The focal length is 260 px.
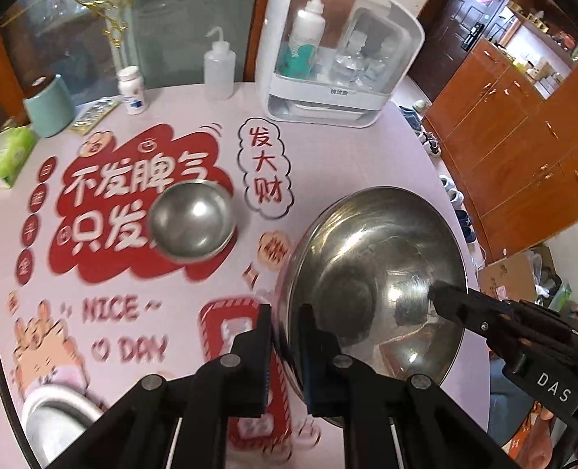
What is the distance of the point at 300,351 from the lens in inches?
3.50

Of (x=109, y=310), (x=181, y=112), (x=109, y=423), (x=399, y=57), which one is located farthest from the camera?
(x=181, y=112)

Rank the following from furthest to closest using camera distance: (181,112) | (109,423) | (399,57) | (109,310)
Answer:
(181,112), (399,57), (109,310), (109,423)

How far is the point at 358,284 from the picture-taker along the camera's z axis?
0.467 ft

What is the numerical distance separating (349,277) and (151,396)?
11.5cm

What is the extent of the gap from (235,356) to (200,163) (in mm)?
377

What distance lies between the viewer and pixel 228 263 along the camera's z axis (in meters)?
0.337

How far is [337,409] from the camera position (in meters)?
0.063

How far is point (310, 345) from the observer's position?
0.281 feet

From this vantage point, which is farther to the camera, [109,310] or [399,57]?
[399,57]

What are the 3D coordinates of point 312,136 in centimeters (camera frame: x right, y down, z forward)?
(4.7, -19.1, 47.0)

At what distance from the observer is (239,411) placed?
0.204 ft

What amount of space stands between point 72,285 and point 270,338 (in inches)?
14.04

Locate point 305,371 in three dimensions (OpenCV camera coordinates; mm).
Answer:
(6, 45, 75)

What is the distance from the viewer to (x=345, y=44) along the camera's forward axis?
34.6 centimetres

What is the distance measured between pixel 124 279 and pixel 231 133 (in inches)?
12.13

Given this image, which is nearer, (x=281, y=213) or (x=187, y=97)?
(x=281, y=213)

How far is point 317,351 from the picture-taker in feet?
0.271

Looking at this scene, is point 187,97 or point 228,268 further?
point 187,97

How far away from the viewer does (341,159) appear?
46.0 centimetres

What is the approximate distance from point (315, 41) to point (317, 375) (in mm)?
446

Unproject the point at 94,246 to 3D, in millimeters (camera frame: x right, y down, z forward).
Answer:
(-288, 14, 298)

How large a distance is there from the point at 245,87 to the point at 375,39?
0.299 meters
